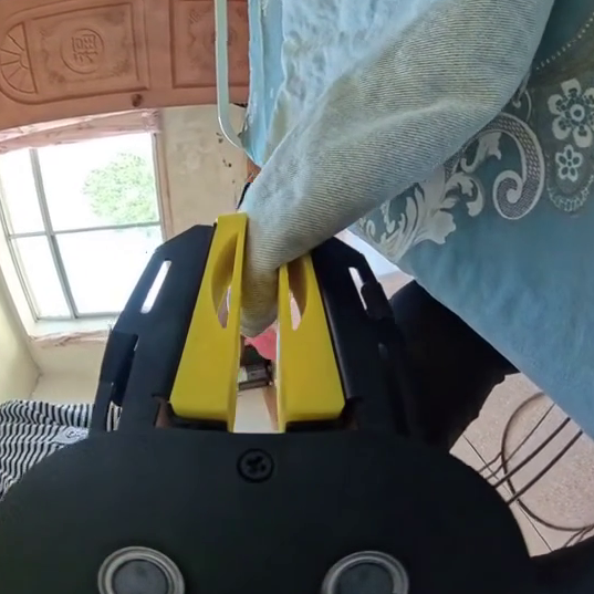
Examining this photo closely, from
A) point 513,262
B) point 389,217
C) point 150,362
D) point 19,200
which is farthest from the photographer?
point 19,200

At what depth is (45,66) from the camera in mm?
1291

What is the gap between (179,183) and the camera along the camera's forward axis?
3.12 m

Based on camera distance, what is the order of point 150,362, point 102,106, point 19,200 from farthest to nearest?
point 19,200, point 102,106, point 150,362

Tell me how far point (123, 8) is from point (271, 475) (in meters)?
2.47

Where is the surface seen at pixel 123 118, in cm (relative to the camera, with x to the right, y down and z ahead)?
(-175.5, -174.7, 243.9)

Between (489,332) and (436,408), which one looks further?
(436,408)

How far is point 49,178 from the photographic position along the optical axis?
267.6cm

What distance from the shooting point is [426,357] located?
0.34m

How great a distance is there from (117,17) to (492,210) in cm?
242.2

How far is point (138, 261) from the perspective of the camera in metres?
3.71

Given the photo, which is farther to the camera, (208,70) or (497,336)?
(208,70)

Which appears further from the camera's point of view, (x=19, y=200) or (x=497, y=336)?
(x=19, y=200)

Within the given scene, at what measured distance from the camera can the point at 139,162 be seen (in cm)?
293.2

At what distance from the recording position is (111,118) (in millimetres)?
2391

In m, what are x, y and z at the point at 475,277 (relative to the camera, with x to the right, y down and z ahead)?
(0.134, -0.009, 0.215)

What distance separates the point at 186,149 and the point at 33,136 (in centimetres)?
173.2

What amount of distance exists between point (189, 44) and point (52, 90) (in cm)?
111.7

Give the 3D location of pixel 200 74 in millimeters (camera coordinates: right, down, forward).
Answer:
(-677, -1587, 1768)

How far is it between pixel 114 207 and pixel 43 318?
221.6 centimetres

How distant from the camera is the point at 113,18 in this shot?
4.053 feet

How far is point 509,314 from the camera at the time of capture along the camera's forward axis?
0.19 meters

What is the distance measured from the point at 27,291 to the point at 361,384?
16.275ft
